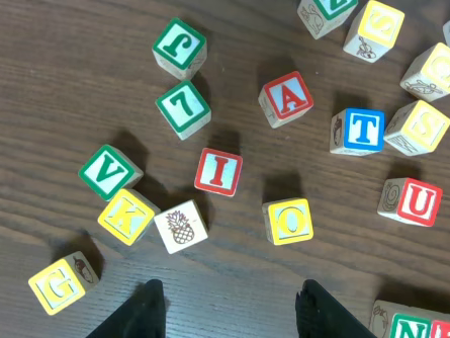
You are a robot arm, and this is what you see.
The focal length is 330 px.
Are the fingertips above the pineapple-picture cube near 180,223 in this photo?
No.
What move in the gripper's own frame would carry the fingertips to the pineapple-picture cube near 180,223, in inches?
The hand-frame displacement from the fingertips to the pineapple-picture cube near 180,223 is 1.3 in to the left, 2.2 in down and 5.0 in forward.
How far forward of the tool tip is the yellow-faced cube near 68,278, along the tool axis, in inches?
The yellow-faced cube near 68,278: 4.1 in.
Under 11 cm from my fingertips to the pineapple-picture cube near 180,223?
No.
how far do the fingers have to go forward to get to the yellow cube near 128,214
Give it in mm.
Roughly 127 mm ahead of the tips.
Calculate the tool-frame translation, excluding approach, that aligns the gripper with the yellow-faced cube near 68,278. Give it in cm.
Aligning the claw with the yellow-faced cube near 68,278 in the tool frame takes 11.2 cm to the left and 8.9 cm down.
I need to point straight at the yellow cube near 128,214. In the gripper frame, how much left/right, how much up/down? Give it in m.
The alignment correction needed for the yellow cube near 128,214 in the gripper's own frame is 0.070 m to the left and 0.050 m down.
